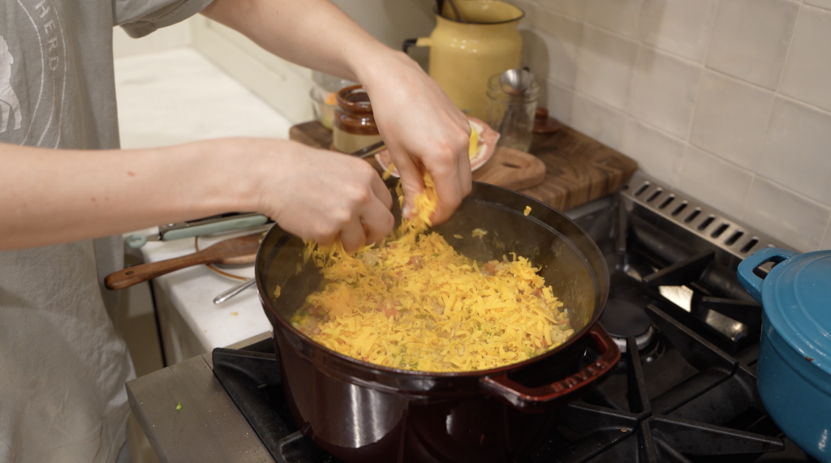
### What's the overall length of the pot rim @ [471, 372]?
around 9 inches

